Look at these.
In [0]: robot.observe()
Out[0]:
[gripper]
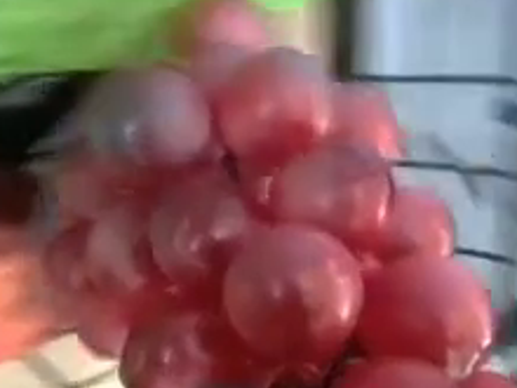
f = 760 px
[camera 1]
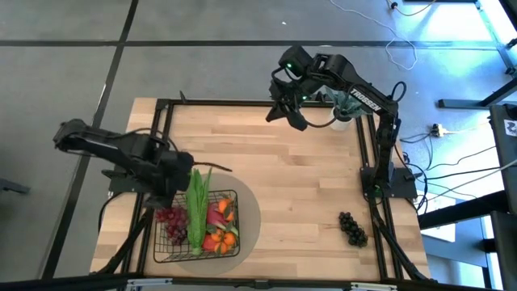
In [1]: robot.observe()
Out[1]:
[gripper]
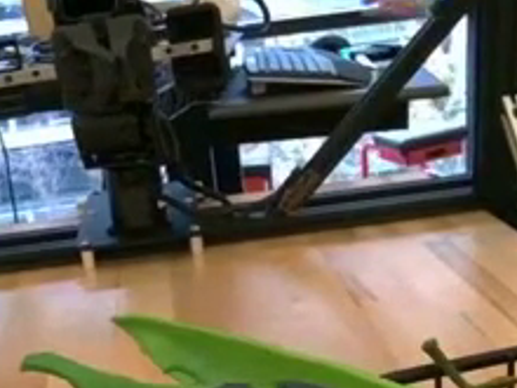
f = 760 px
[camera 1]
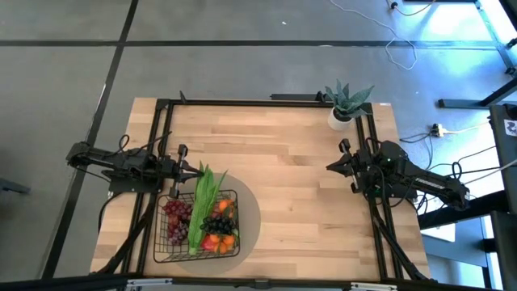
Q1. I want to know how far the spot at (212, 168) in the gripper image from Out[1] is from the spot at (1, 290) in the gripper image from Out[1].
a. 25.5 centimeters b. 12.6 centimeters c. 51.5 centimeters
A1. c.

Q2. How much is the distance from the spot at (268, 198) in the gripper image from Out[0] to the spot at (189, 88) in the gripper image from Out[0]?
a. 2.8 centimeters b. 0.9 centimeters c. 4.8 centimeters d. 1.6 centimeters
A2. a.

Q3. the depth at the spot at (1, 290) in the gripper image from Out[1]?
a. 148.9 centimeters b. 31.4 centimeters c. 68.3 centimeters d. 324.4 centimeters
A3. c.

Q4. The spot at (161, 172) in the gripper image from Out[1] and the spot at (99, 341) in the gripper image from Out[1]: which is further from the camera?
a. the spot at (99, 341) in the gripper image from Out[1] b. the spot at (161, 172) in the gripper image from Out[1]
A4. b.

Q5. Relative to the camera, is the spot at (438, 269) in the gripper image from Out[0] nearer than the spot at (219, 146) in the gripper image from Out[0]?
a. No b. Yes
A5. b.

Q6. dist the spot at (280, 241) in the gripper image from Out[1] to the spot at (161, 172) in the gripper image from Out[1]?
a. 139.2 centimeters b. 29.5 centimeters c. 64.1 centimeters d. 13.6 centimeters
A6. d.

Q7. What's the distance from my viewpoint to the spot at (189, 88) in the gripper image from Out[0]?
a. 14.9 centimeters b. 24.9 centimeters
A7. a.

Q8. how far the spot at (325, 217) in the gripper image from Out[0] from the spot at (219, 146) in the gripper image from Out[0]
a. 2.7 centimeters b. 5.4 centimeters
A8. a.

